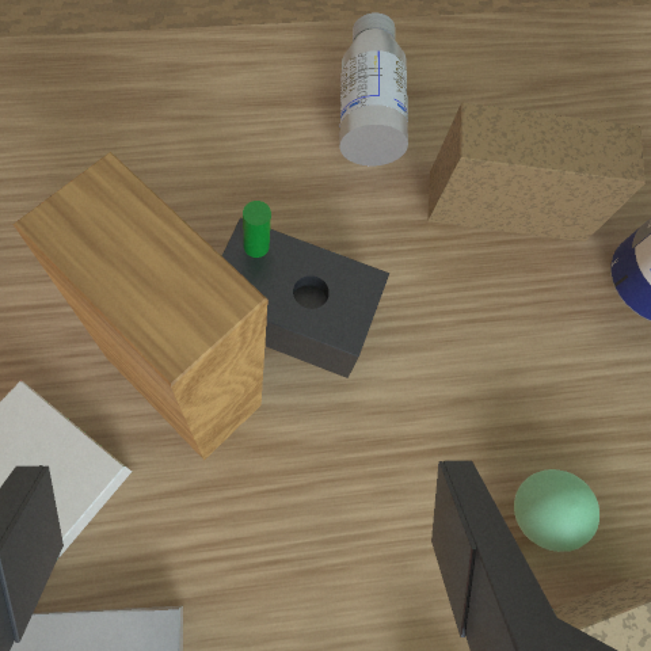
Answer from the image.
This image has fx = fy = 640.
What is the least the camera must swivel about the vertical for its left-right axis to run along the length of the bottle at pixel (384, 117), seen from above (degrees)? 88°
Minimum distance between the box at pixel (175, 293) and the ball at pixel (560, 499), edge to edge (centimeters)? 15.0 cm
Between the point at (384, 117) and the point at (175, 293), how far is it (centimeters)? 23.7 cm
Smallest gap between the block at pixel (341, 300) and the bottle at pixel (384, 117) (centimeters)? 8.7 cm
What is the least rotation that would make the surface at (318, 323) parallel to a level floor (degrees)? 0°
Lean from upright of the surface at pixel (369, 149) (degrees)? 0°
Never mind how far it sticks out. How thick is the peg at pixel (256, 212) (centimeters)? 1.5 cm
